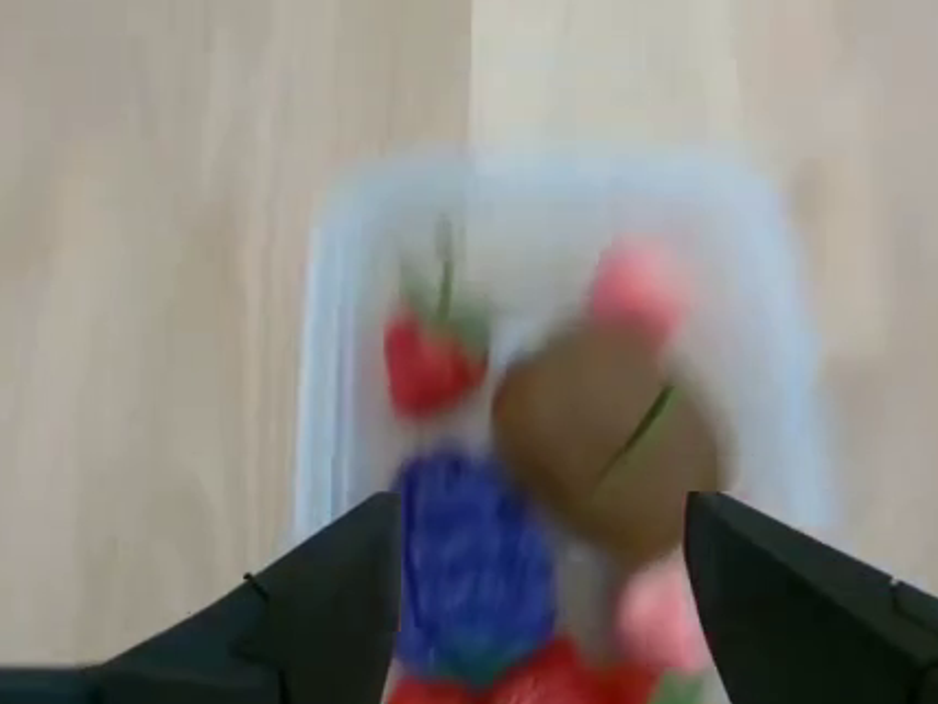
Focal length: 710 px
- How far the fingers are from the tupperware @ <327, 262>?
[A] 9.1 inches [B] 5.9 inches
- [B] 5.9 inches
